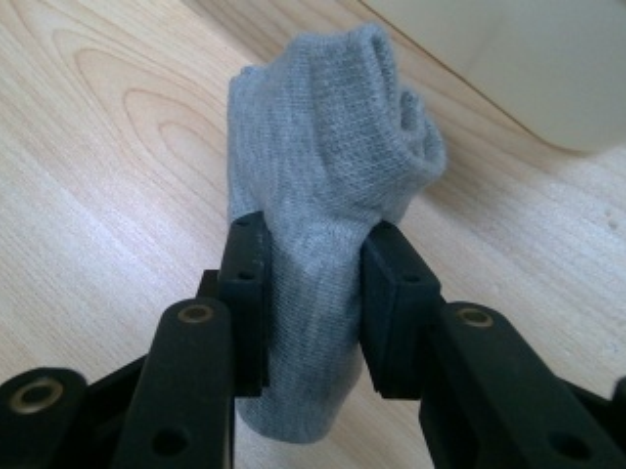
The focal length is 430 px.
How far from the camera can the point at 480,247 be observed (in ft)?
0.515

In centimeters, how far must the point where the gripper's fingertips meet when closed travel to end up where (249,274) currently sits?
3.9

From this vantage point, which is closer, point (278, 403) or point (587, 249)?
point (278, 403)

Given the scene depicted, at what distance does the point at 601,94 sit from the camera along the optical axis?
4.45 inches

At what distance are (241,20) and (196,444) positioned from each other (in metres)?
0.164

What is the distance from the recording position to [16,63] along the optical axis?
0.568 feet

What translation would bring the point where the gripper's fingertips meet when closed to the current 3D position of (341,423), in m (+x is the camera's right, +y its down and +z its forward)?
(0.011, 0.062, 0.043)

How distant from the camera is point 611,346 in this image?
152 millimetres

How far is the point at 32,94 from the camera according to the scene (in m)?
0.172

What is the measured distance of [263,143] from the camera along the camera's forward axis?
3.34 inches

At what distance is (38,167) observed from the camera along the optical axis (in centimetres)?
17.0

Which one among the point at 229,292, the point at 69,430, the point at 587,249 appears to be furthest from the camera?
the point at 587,249

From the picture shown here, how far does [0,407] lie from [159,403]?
0.83 inches

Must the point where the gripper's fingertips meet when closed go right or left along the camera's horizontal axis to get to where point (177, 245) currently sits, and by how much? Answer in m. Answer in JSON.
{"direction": "left", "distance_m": 0.052}

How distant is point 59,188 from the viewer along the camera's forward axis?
0.168m

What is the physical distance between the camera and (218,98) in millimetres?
166

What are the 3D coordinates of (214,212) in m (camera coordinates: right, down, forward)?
(-0.039, -0.009, 0.164)

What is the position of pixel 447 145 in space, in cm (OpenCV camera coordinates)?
(4.8, -3.2, 16.0)

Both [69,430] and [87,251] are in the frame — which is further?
[87,251]

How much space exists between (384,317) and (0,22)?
0.210 m

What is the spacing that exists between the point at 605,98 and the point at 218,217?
0.125 meters

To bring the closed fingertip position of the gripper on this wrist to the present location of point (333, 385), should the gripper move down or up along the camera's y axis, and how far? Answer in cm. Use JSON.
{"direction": "down", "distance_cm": 2.5}

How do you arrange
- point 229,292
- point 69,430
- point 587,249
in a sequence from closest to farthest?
point 69,430
point 229,292
point 587,249

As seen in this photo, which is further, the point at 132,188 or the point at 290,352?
the point at 132,188

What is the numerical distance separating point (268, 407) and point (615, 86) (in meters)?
0.110

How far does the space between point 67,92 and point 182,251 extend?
8.5 centimetres

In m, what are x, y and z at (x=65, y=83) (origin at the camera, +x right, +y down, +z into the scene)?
(-0.105, -0.065, 0.171)
